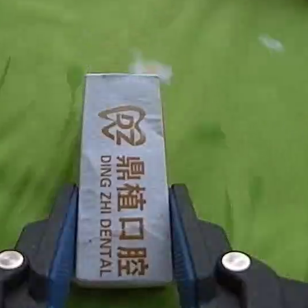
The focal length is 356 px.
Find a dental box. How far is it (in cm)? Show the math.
Pixel: (123, 170)
Endpoints: (78, 180), (167, 180)
Size in the image = 167 - 78 = 89 px
True size ≈ 2.8 cm
Distance from the camera = focal length * true size / size in the image = 356 * 2.8 / 89 = 11.2 cm
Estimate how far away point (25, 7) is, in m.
0.210
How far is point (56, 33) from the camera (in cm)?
19.3
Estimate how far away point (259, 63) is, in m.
0.179
